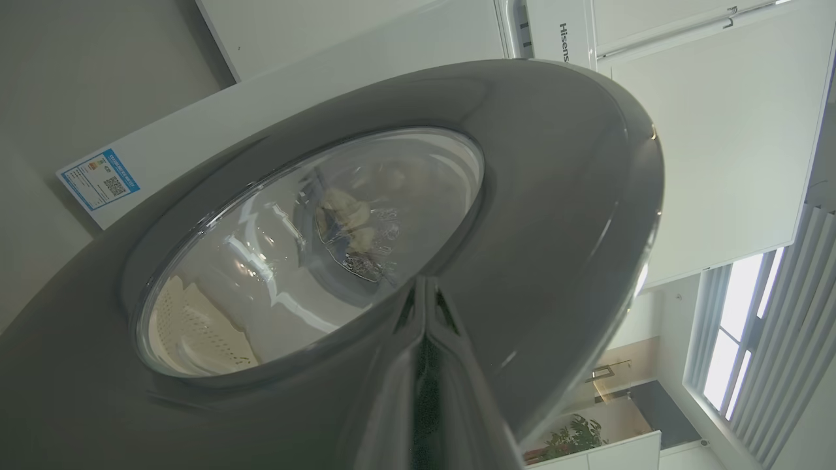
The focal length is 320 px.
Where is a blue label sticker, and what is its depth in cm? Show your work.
Pixel: (100, 180)
Endpoints: (89, 159), (110, 202)
Size in the image = √((110 − 89)² + (202 − 159)²) = 48 px
Physical size ≈ 6.6 cm
Distance from the camera = focal length × physical size / size in the image = 320 × 6.6 / 48 = 44.0 cm
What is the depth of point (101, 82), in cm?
49.7
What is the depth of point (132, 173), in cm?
44.0
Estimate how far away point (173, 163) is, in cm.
43.3
